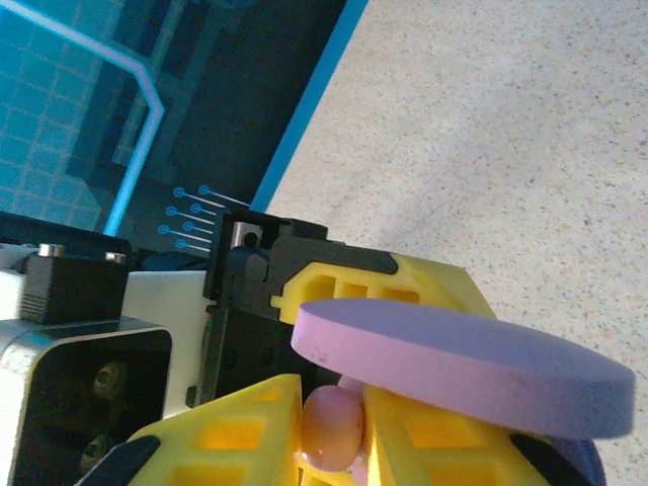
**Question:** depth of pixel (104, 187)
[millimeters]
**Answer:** It's about 620 mm away.

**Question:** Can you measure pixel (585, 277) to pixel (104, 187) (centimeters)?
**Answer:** Roughly 64.7 cm.

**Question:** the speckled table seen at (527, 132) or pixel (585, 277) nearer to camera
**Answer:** Going with pixel (585, 277).

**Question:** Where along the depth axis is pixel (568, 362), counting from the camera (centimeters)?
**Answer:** The camera is 6.1 cm from pixel (568, 362).

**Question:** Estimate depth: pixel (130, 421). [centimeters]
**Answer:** 10.1 cm.

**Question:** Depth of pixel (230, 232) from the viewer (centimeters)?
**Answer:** That's 14.1 cm.

